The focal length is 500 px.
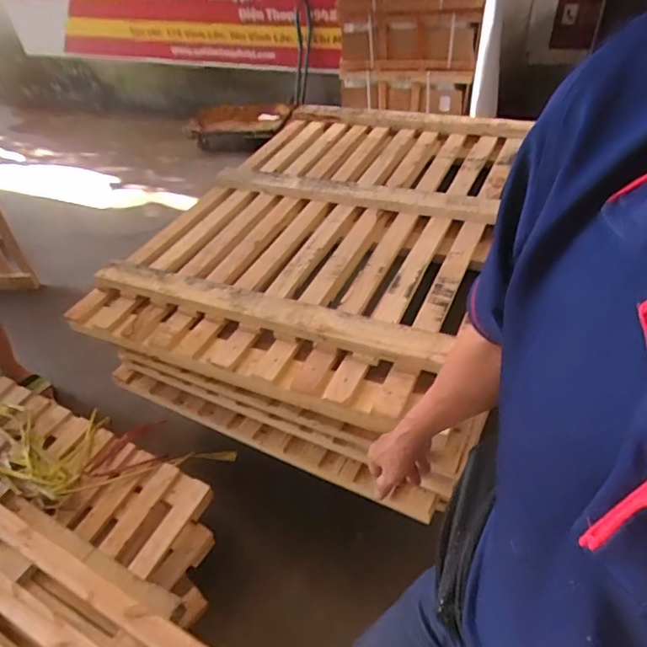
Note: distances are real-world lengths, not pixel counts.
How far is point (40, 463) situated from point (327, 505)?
2.603 ft

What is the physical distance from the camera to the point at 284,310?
106.9 cm

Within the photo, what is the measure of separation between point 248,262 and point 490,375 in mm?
893

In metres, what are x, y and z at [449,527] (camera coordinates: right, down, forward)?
(0.126, 0.205, 0.502)

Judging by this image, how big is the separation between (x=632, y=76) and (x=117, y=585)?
1188 millimetres

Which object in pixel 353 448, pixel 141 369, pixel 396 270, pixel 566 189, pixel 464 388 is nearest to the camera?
pixel 566 189

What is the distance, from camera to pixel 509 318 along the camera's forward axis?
274 millimetres

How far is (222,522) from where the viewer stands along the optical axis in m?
1.39

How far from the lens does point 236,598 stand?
1.31 metres

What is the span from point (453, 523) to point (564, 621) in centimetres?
24.1

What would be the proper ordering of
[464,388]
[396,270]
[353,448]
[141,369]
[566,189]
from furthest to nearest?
1. [141,369]
2. [396,270]
3. [353,448]
4. [464,388]
5. [566,189]

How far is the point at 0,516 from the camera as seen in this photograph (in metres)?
1.14

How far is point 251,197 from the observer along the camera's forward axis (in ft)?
5.14

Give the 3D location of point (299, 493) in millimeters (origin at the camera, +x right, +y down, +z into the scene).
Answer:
(-69, 490, 1444)

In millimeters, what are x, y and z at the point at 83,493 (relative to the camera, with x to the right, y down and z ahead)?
(-611, 433, 1277)

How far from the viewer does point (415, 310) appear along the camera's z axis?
1109 millimetres

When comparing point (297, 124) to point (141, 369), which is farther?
point (297, 124)

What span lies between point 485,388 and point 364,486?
2.265 feet

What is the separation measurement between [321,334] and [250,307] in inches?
7.33

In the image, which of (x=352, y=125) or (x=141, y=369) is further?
(x=352, y=125)

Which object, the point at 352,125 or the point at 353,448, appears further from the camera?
the point at 352,125

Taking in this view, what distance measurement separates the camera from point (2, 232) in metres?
2.31

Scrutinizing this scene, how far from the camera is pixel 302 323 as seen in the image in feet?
3.46
